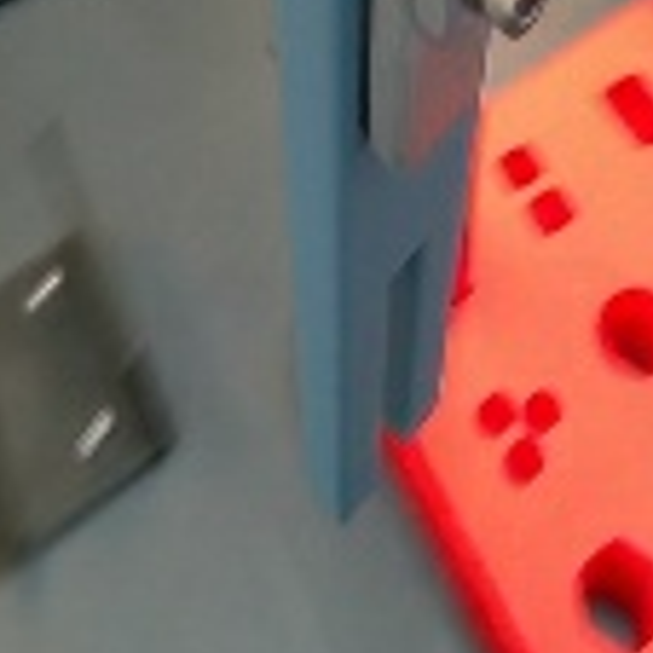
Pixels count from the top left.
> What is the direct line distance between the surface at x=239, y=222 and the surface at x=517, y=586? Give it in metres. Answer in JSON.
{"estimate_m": 0.226}
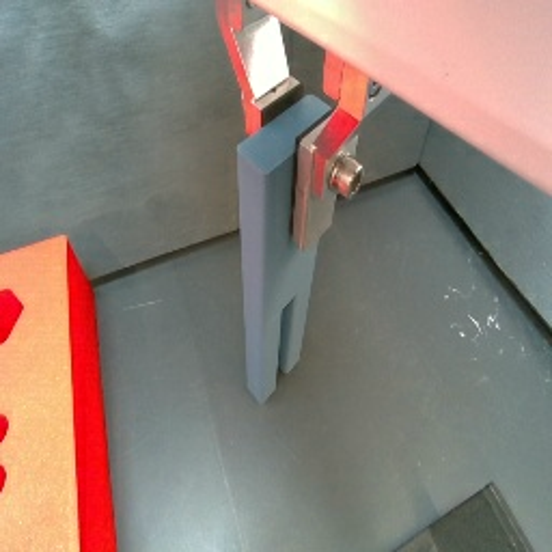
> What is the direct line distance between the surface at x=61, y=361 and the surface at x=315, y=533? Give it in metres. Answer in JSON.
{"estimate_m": 0.163}
